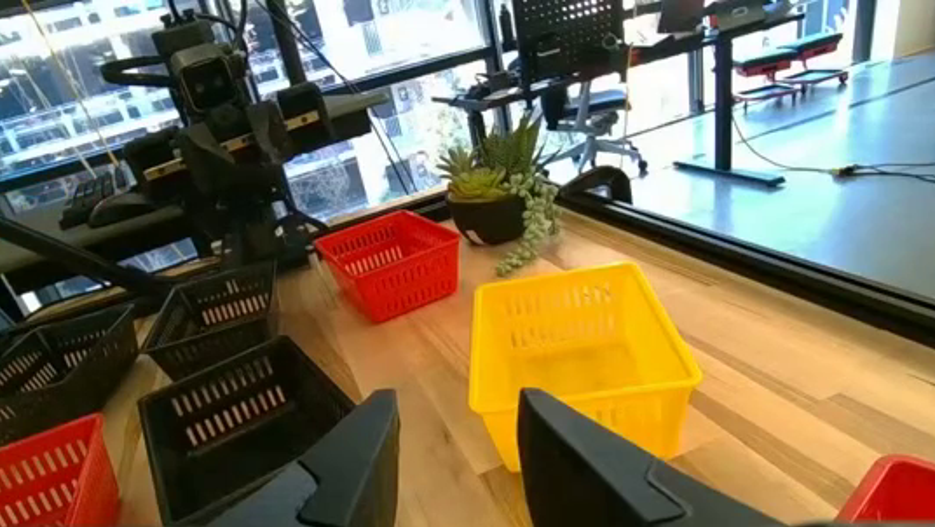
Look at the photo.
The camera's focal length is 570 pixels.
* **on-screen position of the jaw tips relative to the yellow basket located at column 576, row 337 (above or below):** below
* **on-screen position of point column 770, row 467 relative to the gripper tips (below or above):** below
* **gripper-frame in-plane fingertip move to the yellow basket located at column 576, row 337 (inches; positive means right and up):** 4.3, -4.1
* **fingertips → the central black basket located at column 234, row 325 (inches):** 15.3
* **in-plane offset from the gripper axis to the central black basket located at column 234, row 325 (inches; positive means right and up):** -6.1, -4.5
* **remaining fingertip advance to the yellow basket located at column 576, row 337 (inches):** 11.2
